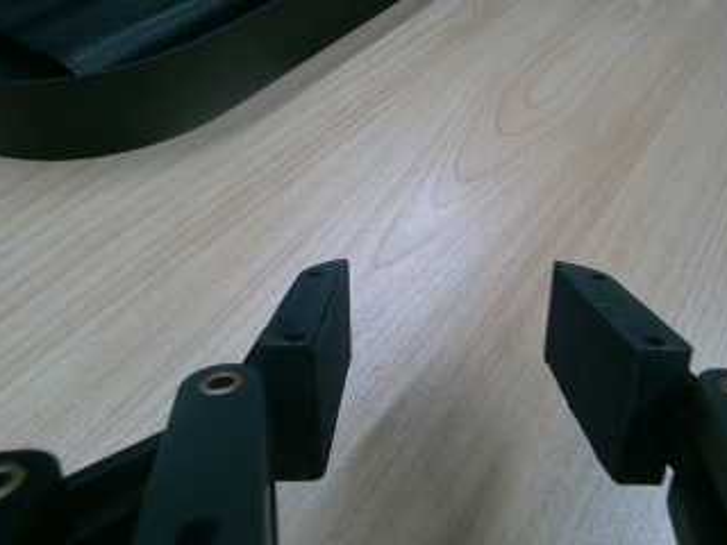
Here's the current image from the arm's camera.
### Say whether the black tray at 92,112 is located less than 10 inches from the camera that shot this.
yep

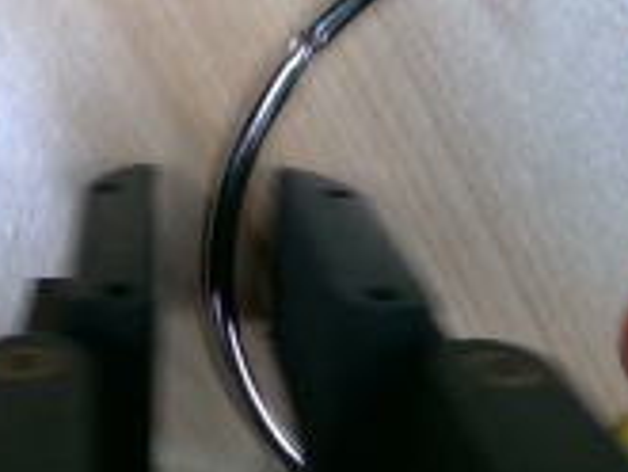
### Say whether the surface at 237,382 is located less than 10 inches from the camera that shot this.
yep

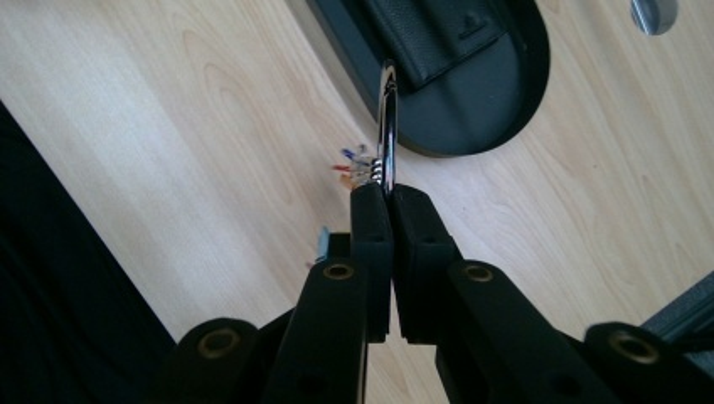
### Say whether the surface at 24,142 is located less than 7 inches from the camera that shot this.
nope

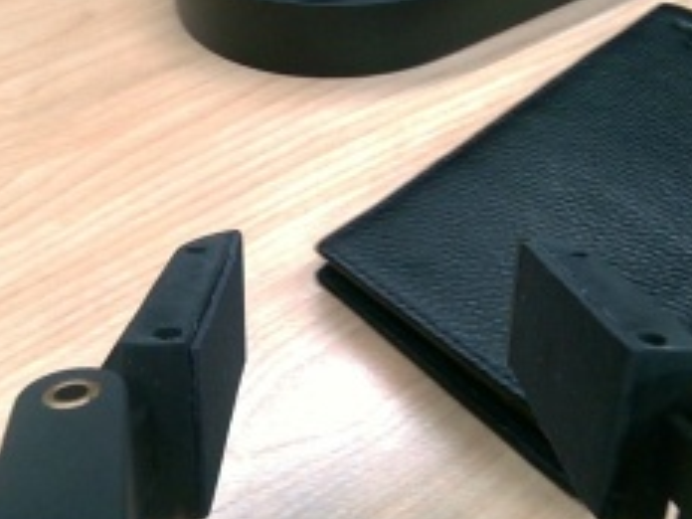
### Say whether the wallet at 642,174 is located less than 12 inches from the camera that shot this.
yep

